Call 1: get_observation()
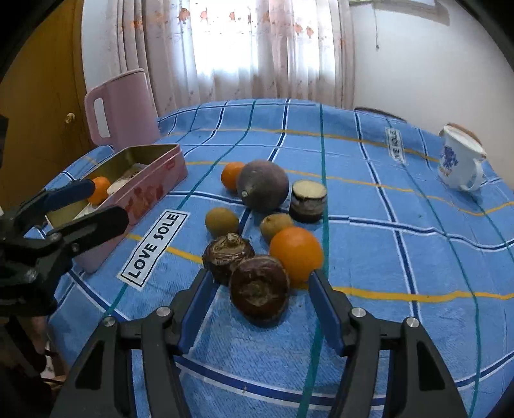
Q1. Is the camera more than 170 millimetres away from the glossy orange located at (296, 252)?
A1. no

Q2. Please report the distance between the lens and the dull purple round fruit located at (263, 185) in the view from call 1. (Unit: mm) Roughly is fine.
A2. 167 millimetres

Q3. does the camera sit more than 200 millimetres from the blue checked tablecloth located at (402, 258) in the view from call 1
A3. no

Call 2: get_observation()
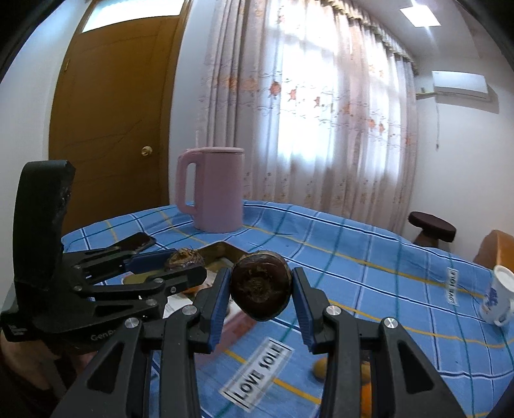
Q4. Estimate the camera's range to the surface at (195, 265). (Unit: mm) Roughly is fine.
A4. 155 millimetres

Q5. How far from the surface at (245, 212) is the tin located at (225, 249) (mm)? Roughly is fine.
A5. 252 millimetres

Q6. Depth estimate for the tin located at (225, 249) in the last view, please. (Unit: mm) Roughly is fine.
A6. 356 millimetres

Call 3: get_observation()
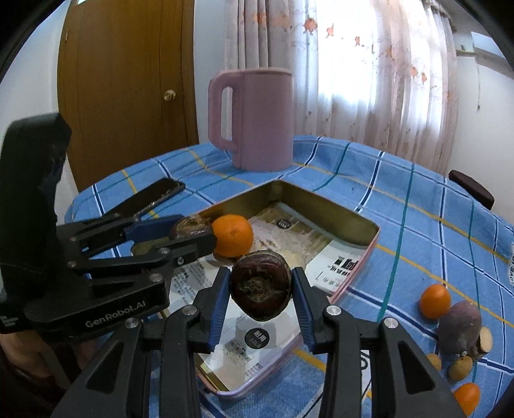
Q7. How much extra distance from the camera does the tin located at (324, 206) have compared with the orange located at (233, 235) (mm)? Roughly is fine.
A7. 33 millimetres

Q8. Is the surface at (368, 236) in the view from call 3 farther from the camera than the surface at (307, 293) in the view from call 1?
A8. yes

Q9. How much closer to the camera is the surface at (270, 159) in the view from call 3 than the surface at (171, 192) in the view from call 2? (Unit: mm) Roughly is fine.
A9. 699 millimetres

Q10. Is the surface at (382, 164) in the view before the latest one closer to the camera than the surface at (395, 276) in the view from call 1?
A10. no

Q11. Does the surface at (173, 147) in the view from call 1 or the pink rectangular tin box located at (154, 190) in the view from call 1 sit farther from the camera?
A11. the surface at (173, 147) in the view from call 1

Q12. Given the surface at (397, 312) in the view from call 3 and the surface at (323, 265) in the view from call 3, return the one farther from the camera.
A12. the surface at (323, 265) in the view from call 3

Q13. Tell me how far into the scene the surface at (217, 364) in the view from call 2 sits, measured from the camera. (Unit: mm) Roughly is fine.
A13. 169 millimetres

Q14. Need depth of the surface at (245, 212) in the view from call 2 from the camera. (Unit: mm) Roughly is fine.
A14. 595 millimetres

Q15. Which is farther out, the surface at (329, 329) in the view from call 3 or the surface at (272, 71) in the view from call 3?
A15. the surface at (272, 71) in the view from call 3

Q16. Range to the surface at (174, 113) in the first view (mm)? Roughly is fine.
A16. 467 millimetres

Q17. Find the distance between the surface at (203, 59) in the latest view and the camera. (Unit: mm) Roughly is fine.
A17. 698 millimetres

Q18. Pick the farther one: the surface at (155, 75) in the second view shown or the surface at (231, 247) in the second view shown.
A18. the surface at (155, 75) in the second view shown

